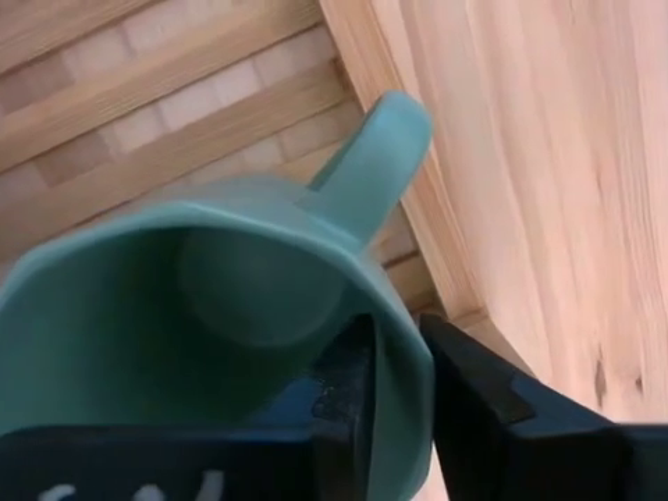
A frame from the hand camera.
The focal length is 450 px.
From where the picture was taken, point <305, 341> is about 16.8 centimetres away.
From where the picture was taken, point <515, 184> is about 17.5 centimetres away.
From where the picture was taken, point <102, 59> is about 15.6 centimetres away.
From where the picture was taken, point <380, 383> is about 9.5 centimetres away.
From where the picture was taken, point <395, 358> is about 8.9 centimetres away.
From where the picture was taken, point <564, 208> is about 17.9 centimetres away.
